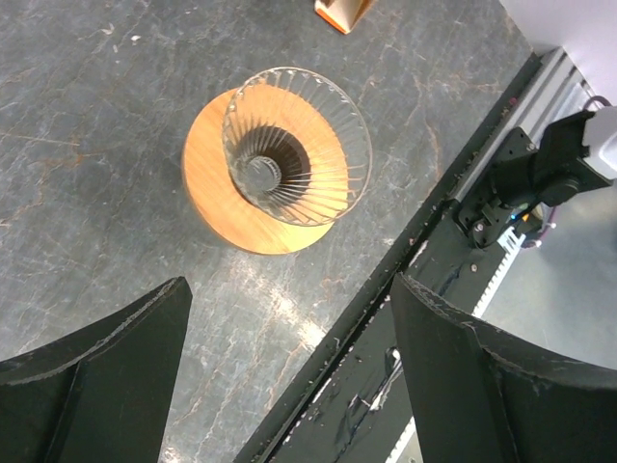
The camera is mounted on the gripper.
Find the depth of pixel 445,327. Use cm. Tell me briefly. Answer: Estimated at 9.9 centimeters.
If you measured straight from pixel 153,401 to pixel 279,96 with a ruler, what would you get, in cm? Answer in a sentence. Answer: My estimate is 23.7 centimeters.
Straight-line distance, pixel 535,362 to pixel 120,291, in cm? Tell me briefly. Answer: Just about 36.0 centimeters.
Which sits closer to the camera, pixel 535,362 or pixel 211,157, in this frame? Tell me briefly. Answer: Pixel 535,362, it seems.
what is distance of pixel 40,421 to the camera
Use cm. Tell me briefly. Answer: About 6.0 centimeters.
